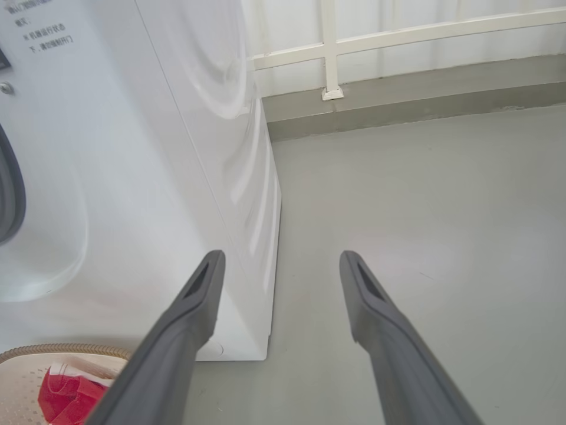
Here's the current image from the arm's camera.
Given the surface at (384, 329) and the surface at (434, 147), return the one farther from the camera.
The surface at (434, 147).
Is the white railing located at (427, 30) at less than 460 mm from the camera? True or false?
False.
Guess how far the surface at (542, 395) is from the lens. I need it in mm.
Approximately 346 mm.
